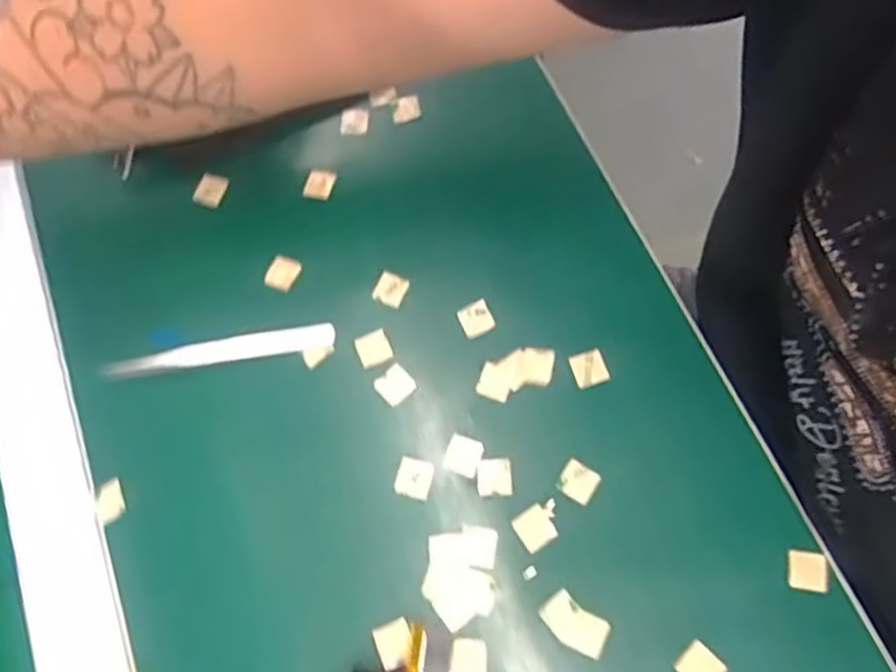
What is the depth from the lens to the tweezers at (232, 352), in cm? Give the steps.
Edge pixels: (104, 368), (336, 334)
True span across the line of sight: about 11.7 cm
Span in the image = sqrt((336 - 104)^2 + (368 - 334)^2) = 234 px
Focal length: about 750 px
Depth = focal length * true span / span in the image = 750 * 11.7 / 234 = 37.5 cm
